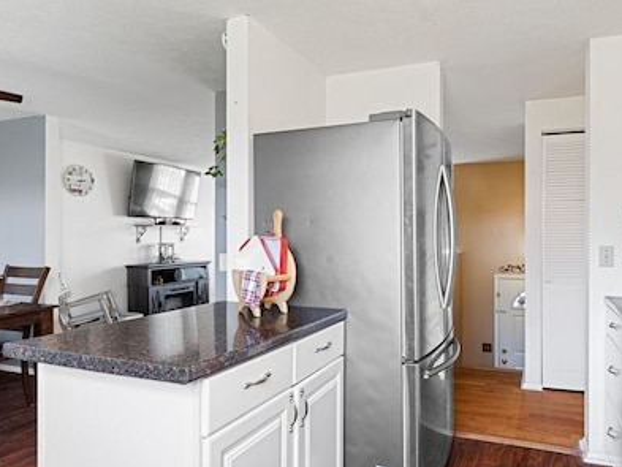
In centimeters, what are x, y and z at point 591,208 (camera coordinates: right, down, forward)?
(150, -14, 238)

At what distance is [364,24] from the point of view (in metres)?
2.33

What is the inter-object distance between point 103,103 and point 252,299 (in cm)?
287

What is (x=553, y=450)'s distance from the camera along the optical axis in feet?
8.21

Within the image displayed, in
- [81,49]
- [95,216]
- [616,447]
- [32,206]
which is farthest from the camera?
[95,216]

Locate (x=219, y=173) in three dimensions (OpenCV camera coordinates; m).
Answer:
(-0.54, -0.36, 2.86)

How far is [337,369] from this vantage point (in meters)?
1.93

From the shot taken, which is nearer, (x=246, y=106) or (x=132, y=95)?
(x=246, y=106)

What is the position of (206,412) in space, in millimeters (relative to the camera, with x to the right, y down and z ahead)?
(-261, 455, 1215)

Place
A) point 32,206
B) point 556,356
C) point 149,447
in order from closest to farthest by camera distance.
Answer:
point 149,447, point 556,356, point 32,206

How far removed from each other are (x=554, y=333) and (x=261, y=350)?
303 centimetres

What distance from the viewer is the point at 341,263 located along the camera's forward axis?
1987 mm

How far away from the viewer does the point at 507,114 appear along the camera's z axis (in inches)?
155

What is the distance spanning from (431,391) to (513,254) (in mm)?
4608

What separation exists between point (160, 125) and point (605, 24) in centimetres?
375

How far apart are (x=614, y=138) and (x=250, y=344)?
215cm

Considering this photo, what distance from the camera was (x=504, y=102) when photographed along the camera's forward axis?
3.61 meters

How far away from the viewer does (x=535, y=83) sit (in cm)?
314

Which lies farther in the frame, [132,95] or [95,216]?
[95,216]

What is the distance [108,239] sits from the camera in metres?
5.52

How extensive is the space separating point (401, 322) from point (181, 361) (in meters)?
0.95

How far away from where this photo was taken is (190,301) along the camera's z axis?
6168 mm

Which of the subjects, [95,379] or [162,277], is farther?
[162,277]
